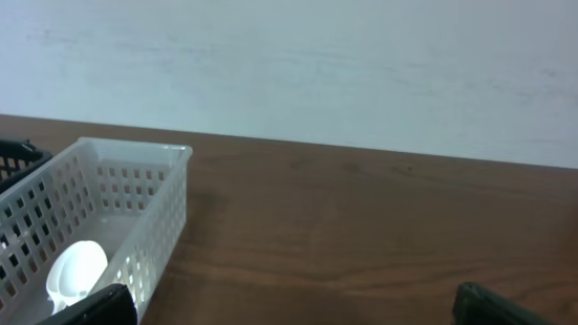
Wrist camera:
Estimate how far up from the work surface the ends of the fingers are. 17.4cm.
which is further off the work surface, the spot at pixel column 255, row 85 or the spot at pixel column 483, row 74 The spot at pixel column 483, row 74.
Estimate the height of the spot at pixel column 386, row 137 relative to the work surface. 2.5cm.
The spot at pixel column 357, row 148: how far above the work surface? 0.0cm.
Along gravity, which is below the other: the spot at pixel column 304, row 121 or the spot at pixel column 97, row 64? The spot at pixel column 304, row 121.
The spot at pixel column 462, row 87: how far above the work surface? 12.5cm.
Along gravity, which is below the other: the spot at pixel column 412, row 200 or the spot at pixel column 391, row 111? The spot at pixel column 412, row 200.
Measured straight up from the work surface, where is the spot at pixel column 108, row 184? 4.5cm.
